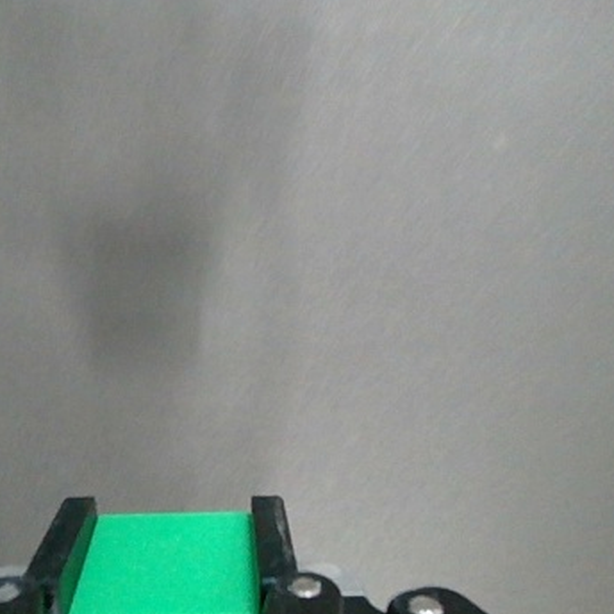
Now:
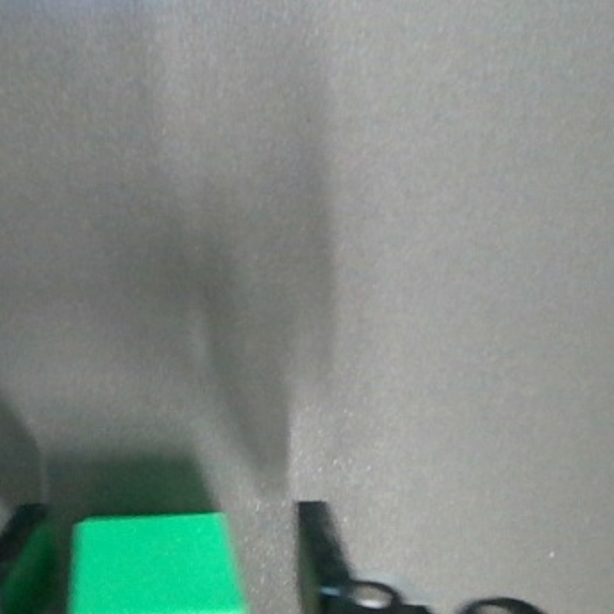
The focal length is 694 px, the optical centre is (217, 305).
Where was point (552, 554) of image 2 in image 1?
out of view
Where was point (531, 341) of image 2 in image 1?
out of view
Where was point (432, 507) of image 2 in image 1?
out of view
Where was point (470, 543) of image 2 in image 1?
out of view
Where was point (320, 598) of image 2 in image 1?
on the gripper
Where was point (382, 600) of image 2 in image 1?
on the gripper
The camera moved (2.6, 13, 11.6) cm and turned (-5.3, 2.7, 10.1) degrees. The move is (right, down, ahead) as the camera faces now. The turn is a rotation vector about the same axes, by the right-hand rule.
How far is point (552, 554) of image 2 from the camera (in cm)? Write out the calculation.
In image 1: out of view, so can't triangulate
Depth ≈ 18.7 cm
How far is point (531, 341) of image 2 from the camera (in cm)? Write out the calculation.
In image 1: out of view, so can't triangulate
Depth ≈ 17.0 cm
